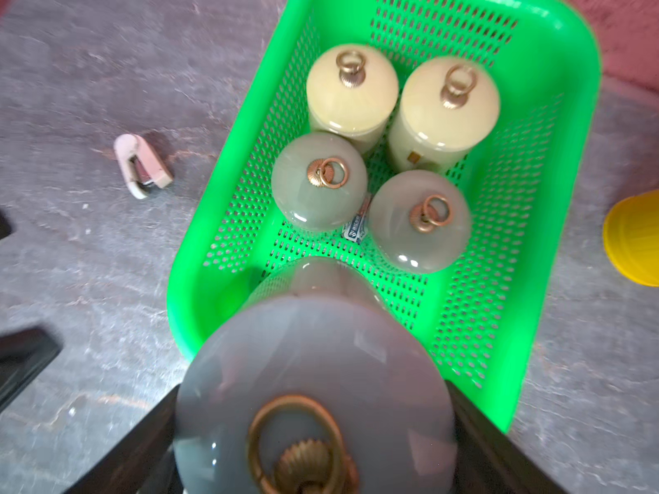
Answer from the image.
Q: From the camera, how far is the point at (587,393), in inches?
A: Approx. 12.0 in
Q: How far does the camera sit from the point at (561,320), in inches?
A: Approx. 12.3 in
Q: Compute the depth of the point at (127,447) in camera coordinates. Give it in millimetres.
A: Approx. 68 mm
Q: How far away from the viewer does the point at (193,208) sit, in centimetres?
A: Approx. 31.6 cm
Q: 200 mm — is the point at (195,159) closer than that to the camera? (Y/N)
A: N
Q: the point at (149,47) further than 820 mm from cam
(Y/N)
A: N
